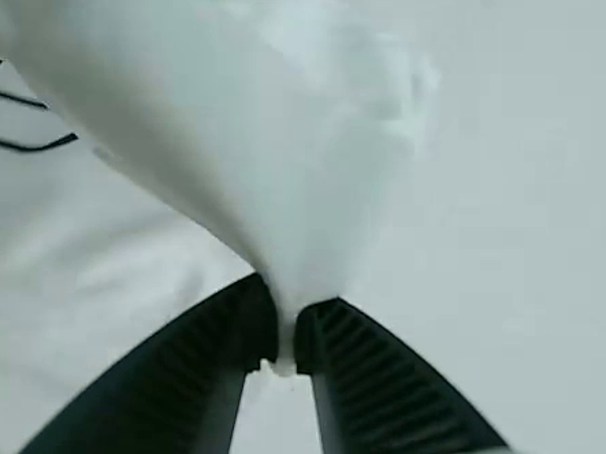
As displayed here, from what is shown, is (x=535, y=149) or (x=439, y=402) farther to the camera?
(x=535, y=149)

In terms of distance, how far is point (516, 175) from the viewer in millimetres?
294

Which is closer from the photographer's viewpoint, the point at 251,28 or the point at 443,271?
the point at 251,28

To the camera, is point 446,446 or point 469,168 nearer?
point 446,446

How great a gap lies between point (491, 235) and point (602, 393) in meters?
0.107

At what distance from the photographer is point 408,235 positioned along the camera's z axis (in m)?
0.287

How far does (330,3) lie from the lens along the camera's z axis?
10.29 inches

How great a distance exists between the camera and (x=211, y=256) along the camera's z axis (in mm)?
269

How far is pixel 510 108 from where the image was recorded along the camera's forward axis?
289 mm

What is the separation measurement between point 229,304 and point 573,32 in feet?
0.806

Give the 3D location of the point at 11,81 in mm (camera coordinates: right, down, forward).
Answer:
(-114, -57, 244)

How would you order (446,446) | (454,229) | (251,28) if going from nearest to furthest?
(446,446), (251,28), (454,229)

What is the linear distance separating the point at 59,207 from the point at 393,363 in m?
0.192

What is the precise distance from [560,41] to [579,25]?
0.50 inches

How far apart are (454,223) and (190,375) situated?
211 millimetres

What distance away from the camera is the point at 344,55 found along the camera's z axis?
260 millimetres

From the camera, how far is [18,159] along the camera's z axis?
0.819 ft

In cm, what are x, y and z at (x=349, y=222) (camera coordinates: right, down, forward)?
(2.1, -0.2, 27.2)

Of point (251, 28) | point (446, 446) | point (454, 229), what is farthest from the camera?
point (454, 229)

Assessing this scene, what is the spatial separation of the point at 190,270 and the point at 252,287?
0.476 ft

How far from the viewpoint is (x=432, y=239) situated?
290 millimetres

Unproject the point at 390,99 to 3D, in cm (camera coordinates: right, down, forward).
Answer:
(3.8, -5.6, 26.7)

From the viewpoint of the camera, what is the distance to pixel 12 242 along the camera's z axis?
0.253 meters
